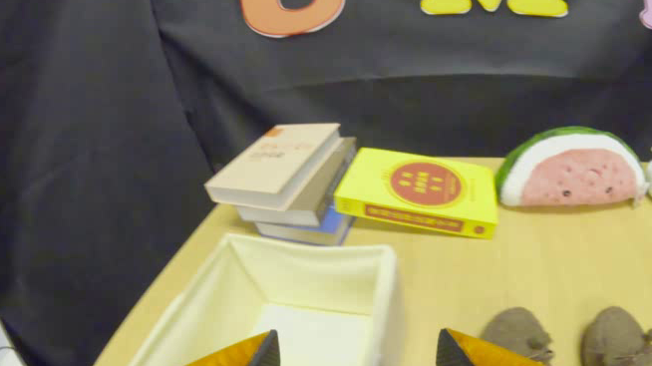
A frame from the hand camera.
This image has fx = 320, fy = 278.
Between the watermelon-slice plush and the cream fabric storage box, the greater distance from the camera belongs to the watermelon-slice plush.
Lengthwise, the yellow book comes in at around 0.27 m.
The distance separating the cream fabric storage box @ (357, 266) and the yellow book @ (420, 190) is roughly 0.27 m.
Measured from the camera, the wooden table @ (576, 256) is 0.43 m away.
As the crow flies, the watermelon-slice plush @ (570, 170) to the wooden table is 0.17 m.
